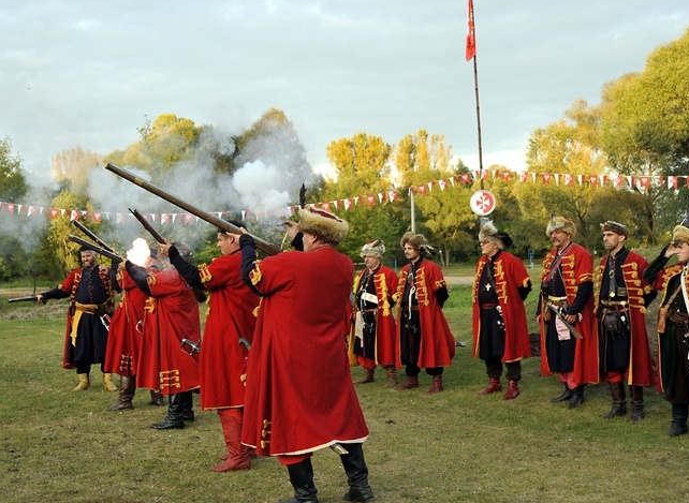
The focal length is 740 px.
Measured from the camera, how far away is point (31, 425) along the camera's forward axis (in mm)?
8147

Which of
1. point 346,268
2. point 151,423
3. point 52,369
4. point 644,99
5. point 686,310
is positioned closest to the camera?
point 346,268

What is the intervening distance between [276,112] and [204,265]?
12.6m

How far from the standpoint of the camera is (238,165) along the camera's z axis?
13836 mm

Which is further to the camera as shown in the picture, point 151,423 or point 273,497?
point 151,423

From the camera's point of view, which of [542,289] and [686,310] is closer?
[686,310]

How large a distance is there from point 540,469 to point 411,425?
2.10 meters

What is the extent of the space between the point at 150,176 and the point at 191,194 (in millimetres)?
1106

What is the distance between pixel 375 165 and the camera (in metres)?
67.5

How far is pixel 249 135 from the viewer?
14249 millimetres

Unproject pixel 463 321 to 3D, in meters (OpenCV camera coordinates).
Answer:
(2.72, 1.60, 16.94)

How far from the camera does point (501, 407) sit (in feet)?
29.0

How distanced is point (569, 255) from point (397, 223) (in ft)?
115

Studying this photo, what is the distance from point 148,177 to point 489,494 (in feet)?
44.6

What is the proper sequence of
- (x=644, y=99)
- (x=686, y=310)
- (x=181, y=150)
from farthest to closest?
(x=644, y=99), (x=181, y=150), (x=686, y=310)

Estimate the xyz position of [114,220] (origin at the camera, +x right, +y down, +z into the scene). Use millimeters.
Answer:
(-6864, -930, 22025)

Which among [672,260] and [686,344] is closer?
[686,344]

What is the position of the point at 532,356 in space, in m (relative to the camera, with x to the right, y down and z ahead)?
(2.96, 1.65, 11.62)

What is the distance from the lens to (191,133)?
1922 centimetres

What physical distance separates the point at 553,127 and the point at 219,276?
45.2 metres

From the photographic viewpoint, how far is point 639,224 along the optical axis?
35.5m

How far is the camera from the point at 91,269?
10.3 m

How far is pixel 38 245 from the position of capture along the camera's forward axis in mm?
29269
